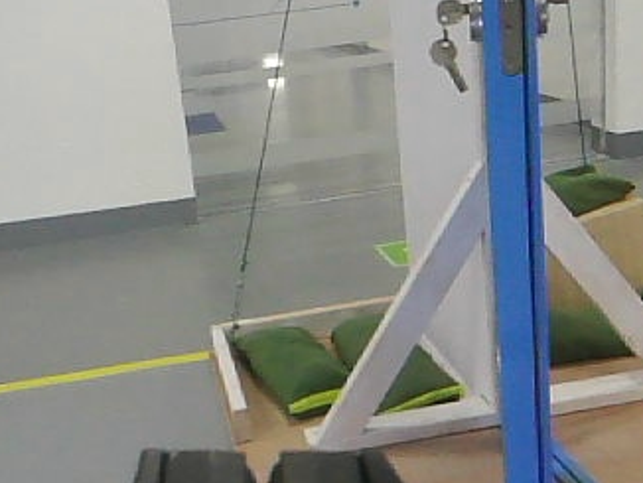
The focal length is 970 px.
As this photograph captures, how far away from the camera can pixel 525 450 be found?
0.999 m

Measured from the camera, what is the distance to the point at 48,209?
3.765 meters

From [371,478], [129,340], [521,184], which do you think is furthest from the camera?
[129,340]

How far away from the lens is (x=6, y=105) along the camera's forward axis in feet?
11.948

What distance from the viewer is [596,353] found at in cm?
223.9

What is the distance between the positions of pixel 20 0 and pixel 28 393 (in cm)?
174.2

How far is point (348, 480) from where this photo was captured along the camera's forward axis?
0.340 ft

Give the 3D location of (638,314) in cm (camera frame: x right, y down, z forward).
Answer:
(63.0, 14.6, 199.1)

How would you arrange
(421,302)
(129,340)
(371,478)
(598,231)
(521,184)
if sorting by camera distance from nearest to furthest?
(371,478), (521,184), (421,302), (598,231), (129,340)

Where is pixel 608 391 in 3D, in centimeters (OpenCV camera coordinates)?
(58.8, 30.9, 204.1)

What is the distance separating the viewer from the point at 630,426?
195.6cm

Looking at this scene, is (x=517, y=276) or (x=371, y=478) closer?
(x=371, y=478)

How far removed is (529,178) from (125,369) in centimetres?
175.8

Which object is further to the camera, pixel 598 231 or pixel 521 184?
pixel 598 231

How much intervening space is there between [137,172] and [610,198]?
1.997 metres

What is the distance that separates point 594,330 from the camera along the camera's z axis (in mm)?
2249

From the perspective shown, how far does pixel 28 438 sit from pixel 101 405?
196 mm

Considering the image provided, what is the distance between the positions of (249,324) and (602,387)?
35.14 inches

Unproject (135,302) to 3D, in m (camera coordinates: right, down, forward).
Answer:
(-0.575, 0.190, 3.002)

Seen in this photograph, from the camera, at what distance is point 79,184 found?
3763 millimetres

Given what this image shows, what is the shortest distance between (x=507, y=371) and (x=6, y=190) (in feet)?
10.152

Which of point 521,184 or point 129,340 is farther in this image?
point 129,340

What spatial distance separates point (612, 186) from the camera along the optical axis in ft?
7.735
